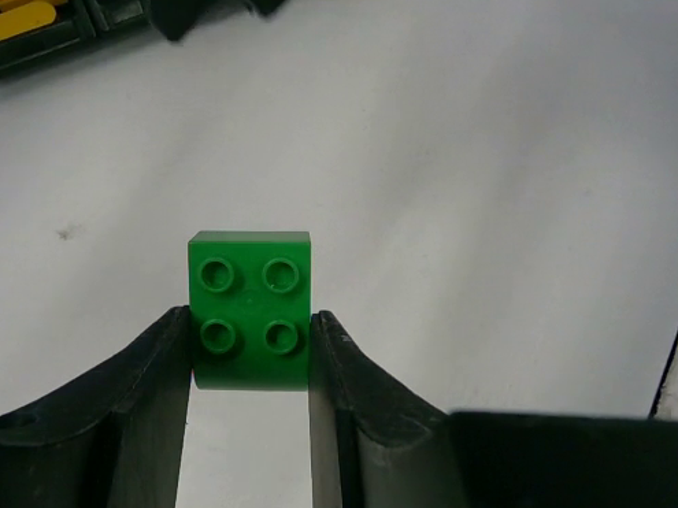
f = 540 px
From this photo, how wide is the square green plastic brick? Answer in mm.
about 30 mm
Tell me the distance from the viewpoint to the square green plastic brick. Answer in mm.
about 132 mm
